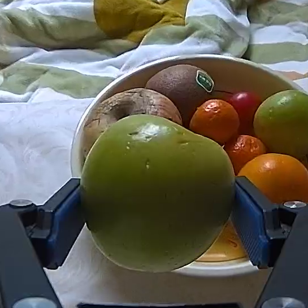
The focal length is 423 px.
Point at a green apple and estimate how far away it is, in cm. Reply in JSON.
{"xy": [157, 194], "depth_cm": 11.2}
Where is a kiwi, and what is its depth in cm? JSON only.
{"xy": [179, 84], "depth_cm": 32.2}
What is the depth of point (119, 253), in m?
0.120
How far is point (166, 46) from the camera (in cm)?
63.1
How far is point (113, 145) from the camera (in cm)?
12.0
